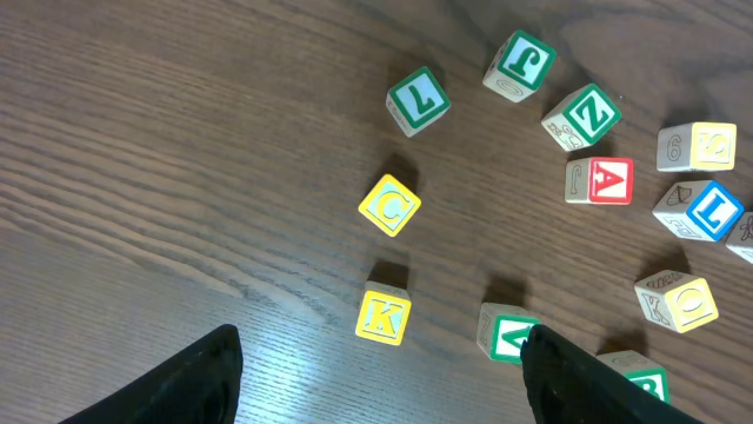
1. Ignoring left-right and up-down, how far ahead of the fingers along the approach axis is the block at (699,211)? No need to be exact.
6 inches.
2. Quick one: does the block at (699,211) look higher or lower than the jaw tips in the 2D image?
Higher.
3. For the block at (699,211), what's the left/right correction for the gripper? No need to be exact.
8 inches right.
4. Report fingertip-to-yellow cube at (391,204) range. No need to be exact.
6 inches.
